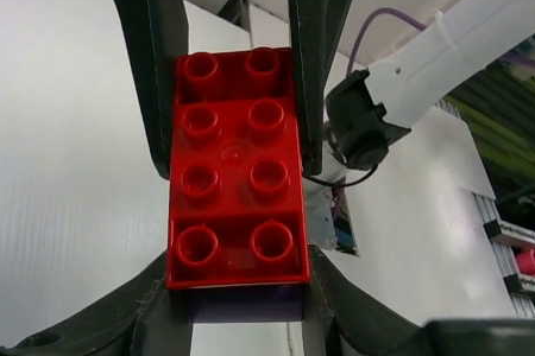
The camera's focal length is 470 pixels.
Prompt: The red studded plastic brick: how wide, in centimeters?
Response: 3 centimeters

